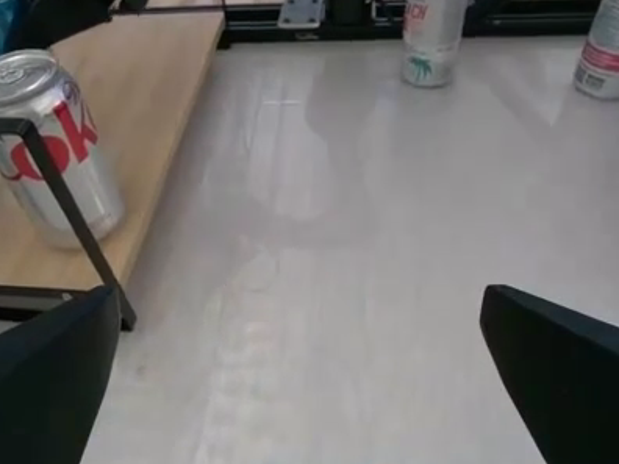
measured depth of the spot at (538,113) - 20.0 inches
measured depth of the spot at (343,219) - 16.6 inches
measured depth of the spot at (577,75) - 20.6 inches
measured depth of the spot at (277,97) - 21.2 inches
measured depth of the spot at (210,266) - 15.4 inches
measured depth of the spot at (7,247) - 13.4 inches
